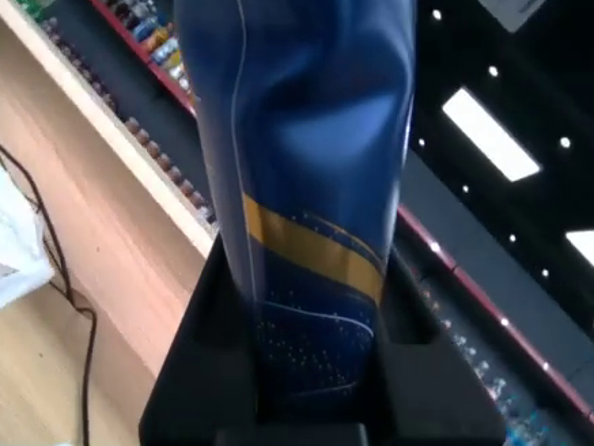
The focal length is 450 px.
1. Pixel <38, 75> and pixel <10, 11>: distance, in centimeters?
9.0 cm
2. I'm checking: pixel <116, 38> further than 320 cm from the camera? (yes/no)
No
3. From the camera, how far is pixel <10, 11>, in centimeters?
49.5 cm
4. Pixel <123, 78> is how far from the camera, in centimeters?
198.4 cm
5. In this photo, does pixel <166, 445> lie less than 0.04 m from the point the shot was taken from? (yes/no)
No
